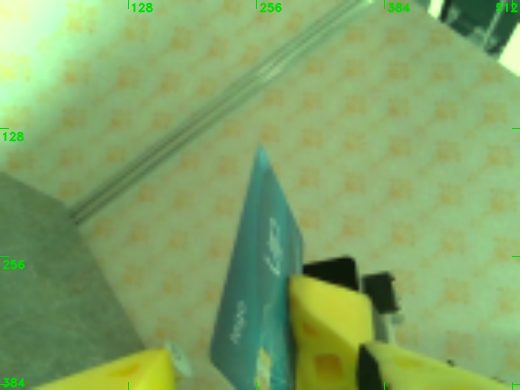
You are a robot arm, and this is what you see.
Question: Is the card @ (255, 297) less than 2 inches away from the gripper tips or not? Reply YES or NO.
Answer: YES

